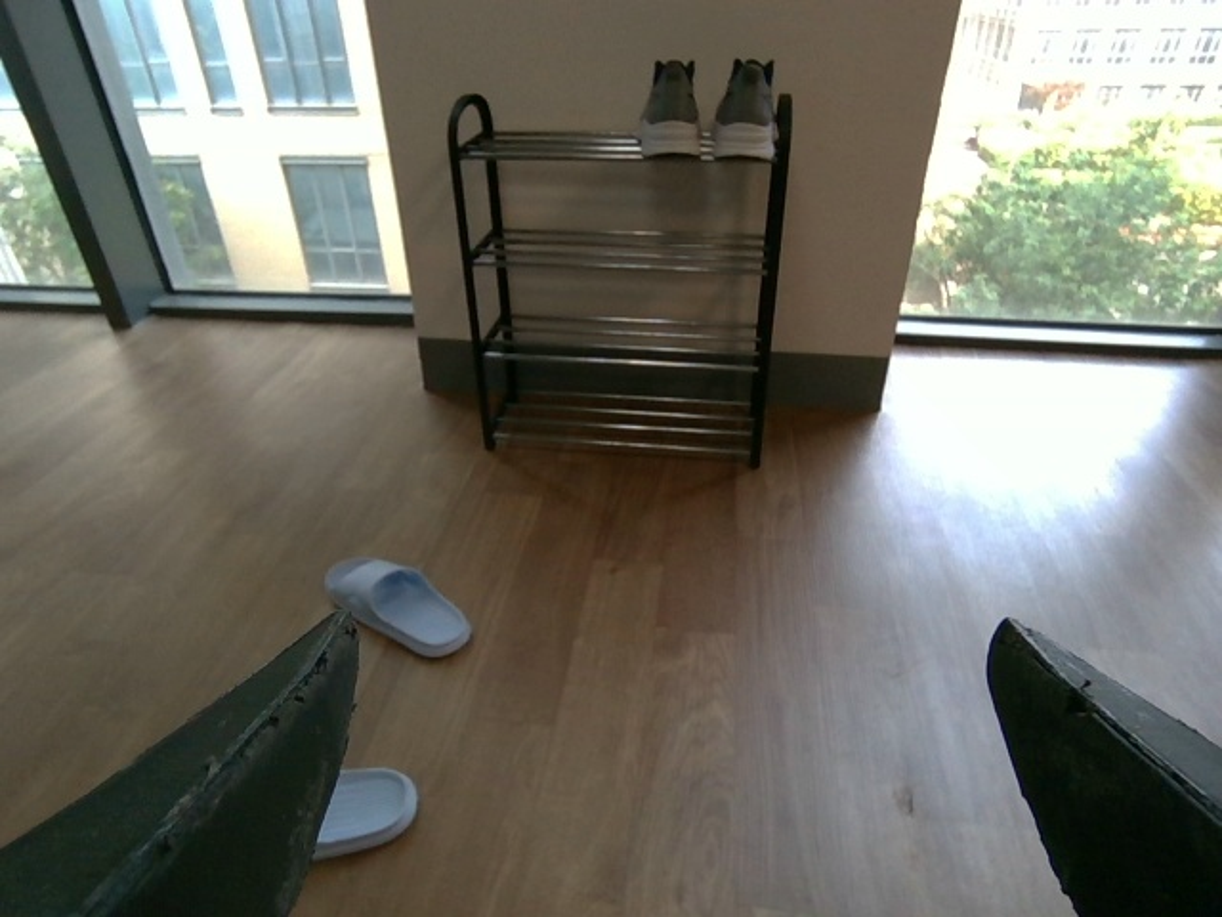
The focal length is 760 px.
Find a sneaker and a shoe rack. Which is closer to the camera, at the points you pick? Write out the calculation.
Sneaker: pixel (669, 119), depth ≈ 112.7 cm
Shoe rack: pixel (520, 348), depth ≈ 145.4 cm
Depths: 112.7 < 145.4
Answer: sneaker
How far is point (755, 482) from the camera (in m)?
1.230
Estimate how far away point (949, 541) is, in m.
1.094
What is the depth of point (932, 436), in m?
1.358
